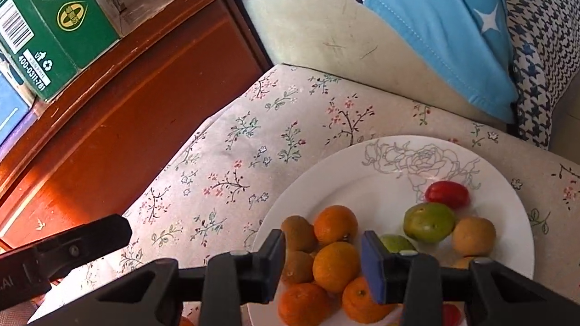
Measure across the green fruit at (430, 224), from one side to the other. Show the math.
True size ~ 2.7 cm
Edges: (430, 202), (430, 244)
Size in pixels = 244 - 202 = 42 px
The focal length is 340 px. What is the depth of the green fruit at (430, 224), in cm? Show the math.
Distance from the camera = focal length * true size / size in pixels = 340 * 2.7 / 42 = 21.9 cm
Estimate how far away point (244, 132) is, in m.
0.389
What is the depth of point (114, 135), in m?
0.358
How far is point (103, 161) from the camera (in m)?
0.358
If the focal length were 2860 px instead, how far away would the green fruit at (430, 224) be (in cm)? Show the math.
Distance from the camera = focal length * true size / size in pixels = 2860 * 2.7 / 42 = 183.9 cm
